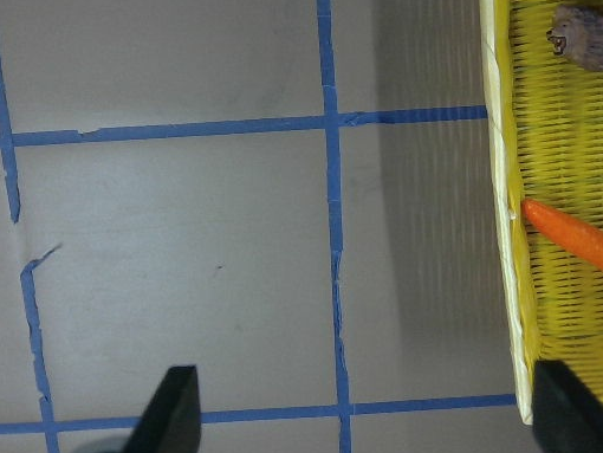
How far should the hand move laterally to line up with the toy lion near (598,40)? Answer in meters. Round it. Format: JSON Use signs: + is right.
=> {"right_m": 0.17}
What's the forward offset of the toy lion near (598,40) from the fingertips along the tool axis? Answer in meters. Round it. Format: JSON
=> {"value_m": 0.22}
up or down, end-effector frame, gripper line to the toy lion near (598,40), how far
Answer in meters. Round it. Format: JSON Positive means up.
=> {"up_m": 0.13}
